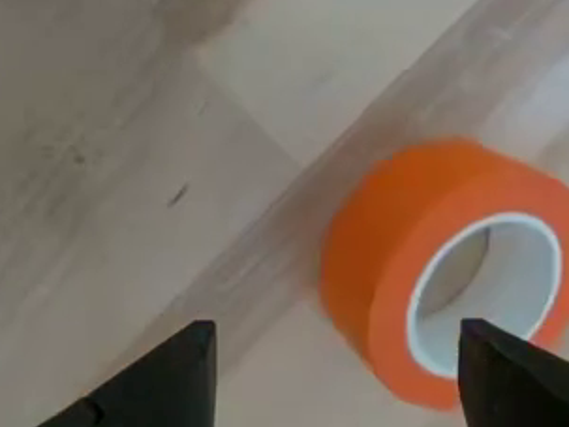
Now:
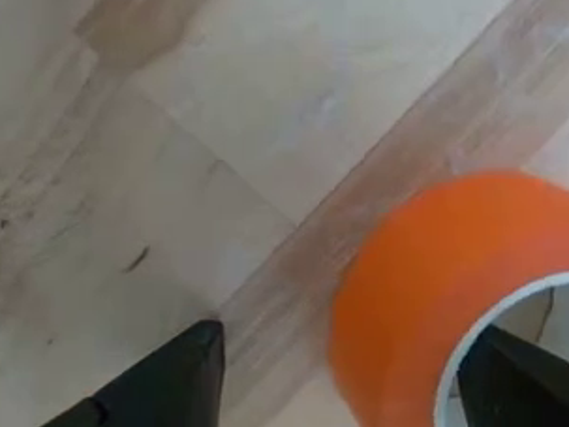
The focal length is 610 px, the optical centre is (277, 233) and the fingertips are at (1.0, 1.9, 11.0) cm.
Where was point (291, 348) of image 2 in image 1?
[292, 269]
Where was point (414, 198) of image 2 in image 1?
[391, 153]
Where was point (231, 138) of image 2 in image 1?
[260, 99]
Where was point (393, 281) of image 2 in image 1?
[378, 211]
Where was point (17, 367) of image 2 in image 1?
[77, 278]
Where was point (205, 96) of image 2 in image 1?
[241, 67]
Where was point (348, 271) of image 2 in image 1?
[340, 208]
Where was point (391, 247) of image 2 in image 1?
[374, 190]
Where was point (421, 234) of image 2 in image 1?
[398, 178]
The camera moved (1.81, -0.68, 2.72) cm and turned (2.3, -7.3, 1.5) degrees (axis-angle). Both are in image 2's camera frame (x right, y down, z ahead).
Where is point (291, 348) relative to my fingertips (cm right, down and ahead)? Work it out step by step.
In image 1: (292, 269)
Lens distortion: small
Without the rotation = (292, 269) rotated by (-2.3, 7.3, -1.5) degrees = (372, 293)
Disparity in x = 372 − 291 = 81 px
Pixels from centre = 372 − 277 = 95 px
Depth = (focal length × move right − pixels from centre × move ahead) ÷ disparity = (610 × 1.81 − 95 × 2.72) ÷ 81 = (1104.1 − 258.4) ÷ 81 = 845.7 ÷ 81 = 10.4 cm
Right of the camera = (x − centre x) × depth ÷ focal length = (291 − 277) × 10.4 ÷ 610 = 0.2 cm
Down from the camera = (y − centre y) × depth ÷ focal length = (348 − 233) × 10.4 ÷ 610 = 2.0 cm
From the fingertips = (right, down, depth) − fingertips = (0.2, 2.0, 10.4) − (1.0, 1.9, 11.0) = (-0.8, 0.1, -0.6) cm
Between the fingers? yes
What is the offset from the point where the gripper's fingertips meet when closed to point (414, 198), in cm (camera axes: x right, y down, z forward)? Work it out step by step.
In image 1: (391, 153)
Lens distortion: small
Without the rotation = (391, 153) rotated by (-2.3, 7.3, -1.5) degrees = (471, 172)
Disparity in x = 471 − 414 = 57 px
Pixels from centre = 471 − 277 = 194 px
Depth = (focal length × move right − pixels from centre × move ahead) ÷ disparity = (610 × 1.81 − 194 × 2.72) ÷ 57 = (1104.1 − 527.68) ÷ 57 = 576.42 ÷ 57 = 10.1 cm
Right of the camera = (x − centre x) × depth ÷ focal length = (414 − 277) × 10.1 ÷ 610 = 2.3 cm
Down from the camera = (y − centre y) × depth ÷ focal length = (198 − 233) × 10.1 ÷ 610 = -0.6 cm
From the fingertips = (right, down, depth) − fingertips = (2.3, -0.6, 10.1) − (1.0, 1.9, 11.0) = (1.3, -2.5, -0.9) cm
Between the fingers? no
